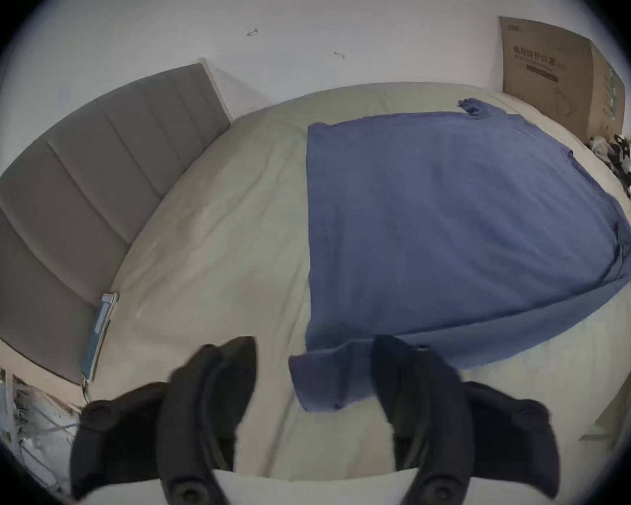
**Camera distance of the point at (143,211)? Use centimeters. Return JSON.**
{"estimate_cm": 37}

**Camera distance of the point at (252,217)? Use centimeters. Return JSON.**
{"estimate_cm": 26}

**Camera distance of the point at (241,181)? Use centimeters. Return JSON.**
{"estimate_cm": 33}

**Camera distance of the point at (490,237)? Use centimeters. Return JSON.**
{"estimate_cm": 16}

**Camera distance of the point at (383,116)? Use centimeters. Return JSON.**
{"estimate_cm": 36}

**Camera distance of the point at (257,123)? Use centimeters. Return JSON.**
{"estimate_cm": 60}

